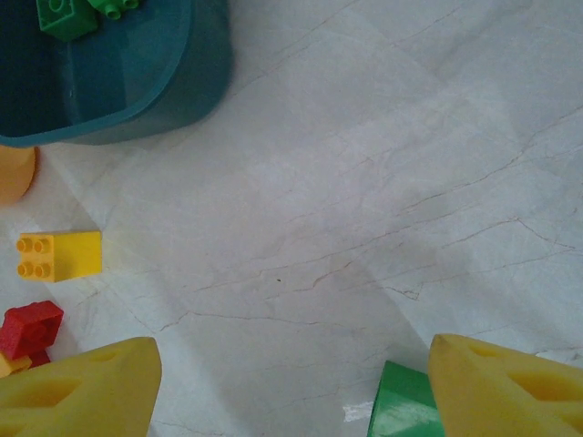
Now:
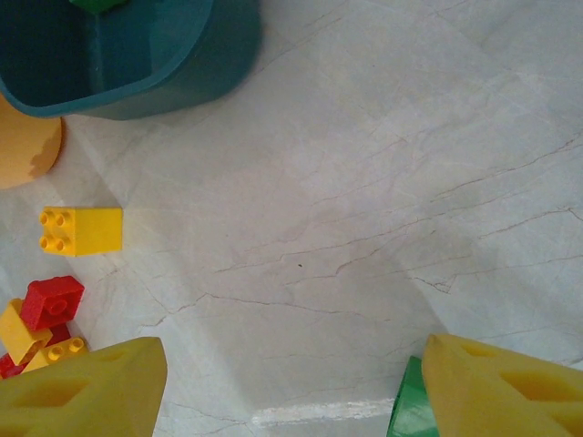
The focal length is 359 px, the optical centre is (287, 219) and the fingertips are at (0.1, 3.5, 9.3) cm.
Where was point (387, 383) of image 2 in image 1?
[365, 388]
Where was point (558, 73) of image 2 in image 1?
[503, 97]
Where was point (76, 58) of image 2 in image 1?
[49, 86]
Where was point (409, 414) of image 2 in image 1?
[386, 416]
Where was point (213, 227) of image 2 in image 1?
[193, 246]
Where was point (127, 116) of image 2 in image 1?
[105, 141]
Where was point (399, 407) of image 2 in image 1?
[377, 409]
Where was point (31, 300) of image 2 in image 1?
[8, 328]
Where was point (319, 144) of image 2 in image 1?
[292, 164]
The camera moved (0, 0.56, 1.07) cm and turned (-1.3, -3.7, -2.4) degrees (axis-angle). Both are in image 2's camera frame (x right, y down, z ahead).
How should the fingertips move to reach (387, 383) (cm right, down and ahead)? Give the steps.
In image 1: (365, 388)
Lens distortion: small
Without the rotation = (365, 388) rotated by (1.3, 3.7, 2.4) degrees = (382, 384)
Parallax in x = 382 − 387 = -5 px, too small to triangulate
Depth by eye ≈ 19.2 cm
Right of the camera = (x − centre x) × depth ÷ focal length = (387 − 287) × 19.2 ÷ 359 = 5.3 cm
Down from the camera = (y − centre y) × depth ÷ focal length = (383 − 219) × 19.2 ÷ 359 = 8.8 cm
From the fingertips = (right, down, depth) − fingertips = (5.3, 8.8, 19.2) − (0.1, 3.5, 9.3) = (5.2, 5.3, 9.9) cm
If I closed now, would that point be between the fingertips? no
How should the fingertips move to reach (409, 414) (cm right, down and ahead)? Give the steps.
In image 1: (386, 416)
Lens distortion: small
Without the rotation = (386, 416) rotated by (1.3, 3.7, 2.4) degrees = (402, 414)
Parallax in x = 402 − 409 = -7 px, too small to triangulate
Depth by eye ≈ 15.7 cm
Right of the camera = (x − centre x) × depth ÷ focal length = (409 − 287) × 15.7 ÷ 359 = 5.3 cm
Down from the camera = (y − centre y) × depth ÷ focal length = (414 − 219) × 15.7 ÷ 359 = 8.5 cm
From the fingertips = (right, down, depth) − fingertips = (5.3, 8.5, 15.7) − (0.1, 3.5, 9.3) = (5.2, 5.0, 6.4) cm
If I closed now, would that point be between the fingertips? no
